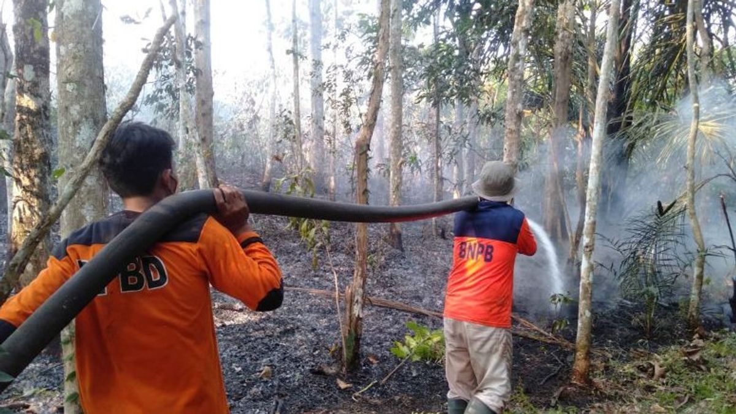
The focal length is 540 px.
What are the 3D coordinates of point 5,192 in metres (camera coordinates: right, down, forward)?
(-8.32, -0.32, 12.38)

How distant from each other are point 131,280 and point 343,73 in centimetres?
1141

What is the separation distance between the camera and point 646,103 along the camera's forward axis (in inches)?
368

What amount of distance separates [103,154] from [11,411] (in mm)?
806

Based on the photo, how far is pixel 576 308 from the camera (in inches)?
305

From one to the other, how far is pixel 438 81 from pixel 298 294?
5.90 meters

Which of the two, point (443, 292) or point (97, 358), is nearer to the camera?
point (97, 358)

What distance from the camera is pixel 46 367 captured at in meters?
4.69

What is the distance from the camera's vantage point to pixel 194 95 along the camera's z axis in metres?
11.7

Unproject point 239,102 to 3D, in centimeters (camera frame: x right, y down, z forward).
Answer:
(-526, -427, 2205)

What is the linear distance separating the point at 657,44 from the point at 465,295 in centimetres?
689

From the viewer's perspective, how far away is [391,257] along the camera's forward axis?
34.0 ft

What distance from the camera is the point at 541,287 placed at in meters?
9.04

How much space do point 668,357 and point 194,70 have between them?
8.92 meters

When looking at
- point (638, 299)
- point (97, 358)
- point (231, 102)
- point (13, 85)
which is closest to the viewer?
point (97, 358)

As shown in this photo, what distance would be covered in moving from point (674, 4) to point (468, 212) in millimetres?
6974

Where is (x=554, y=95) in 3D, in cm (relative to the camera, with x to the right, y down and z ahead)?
(346, -207, 999)

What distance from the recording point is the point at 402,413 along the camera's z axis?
4488 millimetres

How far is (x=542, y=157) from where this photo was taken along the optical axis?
16.0 metres

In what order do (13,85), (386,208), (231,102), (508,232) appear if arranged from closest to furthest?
1. (386,208)
2. (508,232)
3. (13,85)
4. (231,102)

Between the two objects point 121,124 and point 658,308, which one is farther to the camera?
point 658,308

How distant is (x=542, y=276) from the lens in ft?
31.6

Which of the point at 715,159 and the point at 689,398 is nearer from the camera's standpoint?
the point at 689,398
